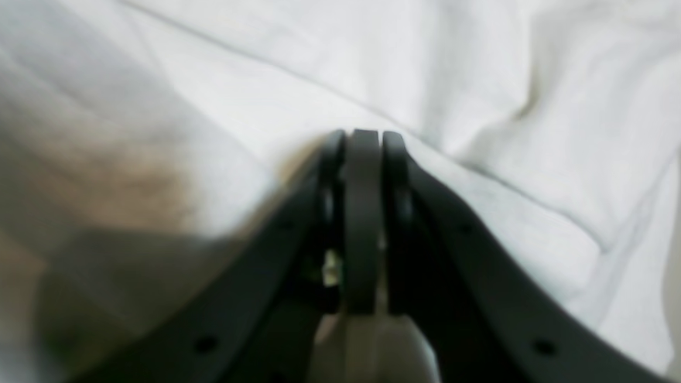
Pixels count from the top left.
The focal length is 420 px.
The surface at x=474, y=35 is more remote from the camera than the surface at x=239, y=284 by four centimetres.
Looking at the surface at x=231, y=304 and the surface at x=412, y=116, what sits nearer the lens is the surface at x=231, y=304.
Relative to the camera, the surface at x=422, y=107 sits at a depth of twelve centimetres.
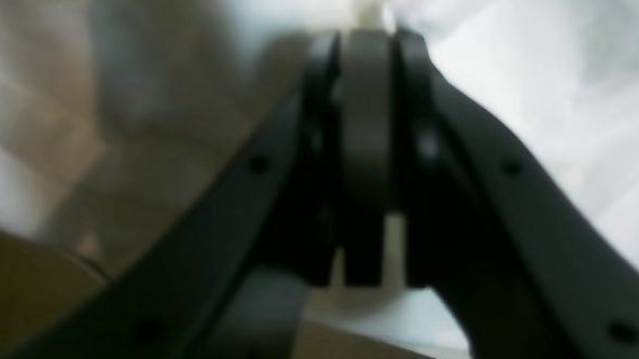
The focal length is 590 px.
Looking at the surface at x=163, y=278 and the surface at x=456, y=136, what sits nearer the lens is the surface at x=163, y=278.
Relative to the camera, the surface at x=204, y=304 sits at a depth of six centimetres.
